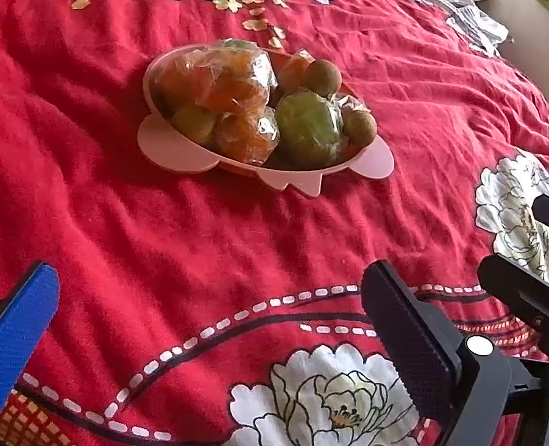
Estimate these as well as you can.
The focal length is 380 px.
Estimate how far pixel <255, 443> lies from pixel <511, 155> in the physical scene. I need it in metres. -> about 0.330 m
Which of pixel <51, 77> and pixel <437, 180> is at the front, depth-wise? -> pixel <51, 77>
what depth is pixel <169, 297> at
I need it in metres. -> about 0.160 m
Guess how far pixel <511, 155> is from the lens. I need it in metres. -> about 0.310 m
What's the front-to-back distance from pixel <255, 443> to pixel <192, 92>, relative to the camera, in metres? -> about 0.064 m
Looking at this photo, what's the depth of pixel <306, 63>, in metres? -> about 0.250 m
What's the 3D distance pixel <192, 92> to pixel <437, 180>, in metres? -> about 0.185 m
